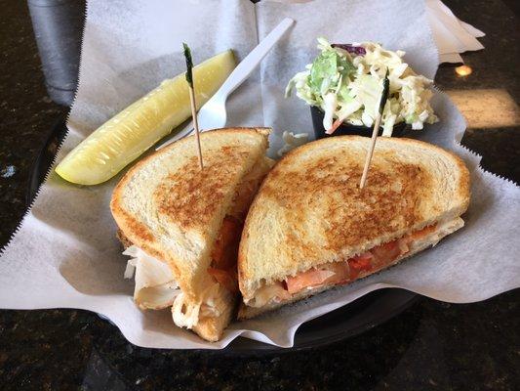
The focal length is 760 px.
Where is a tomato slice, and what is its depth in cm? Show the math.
Location: (318, 277)
Edges: (286, 285), (347, 269)
Apparent size = √((347 - 286)² + (285 - 269)²) = 63 px
Actual size ≈ 3.5 cm
Depth = focal length · actual size / apparent size = 760 · 3.5 / 63 = 42.2 cm
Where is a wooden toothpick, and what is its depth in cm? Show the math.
Location: (192, 100)
Edges: (184, 43), (201, 169)
Apparent size = √((201 - 184)² + (169 - 43)²) = 127 px
Actual size ≈ 6.5 cm
Depth = focal length · actual size / apparent size = 760 · 6.5 / 127 = 38.9 cm
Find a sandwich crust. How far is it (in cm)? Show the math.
Location: (343, 210)
Edges: (240, 243), (460, 161)
Apparent size = √((460 - 240)² + (243 - 161)²) = 235 px
Actual size ≈ 13.6 cm
Depth = focal length · actual size / apparent size = 760 · 13.6 / 235 = 44.0 cm
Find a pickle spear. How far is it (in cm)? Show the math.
Location: (141, 124)
Edges: (65, 179), (233, 58)
Apparent size = √((233 - 65)² + (179 - 58)²) = 207 px
Actual size ≈ 14.0 cm
Depth = focal length · actual size / apparent size = 760 · 14.0 / 207 = 51.4 cm
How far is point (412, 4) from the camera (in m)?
0.562
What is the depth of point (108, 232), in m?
0.452
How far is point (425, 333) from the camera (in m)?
0.414
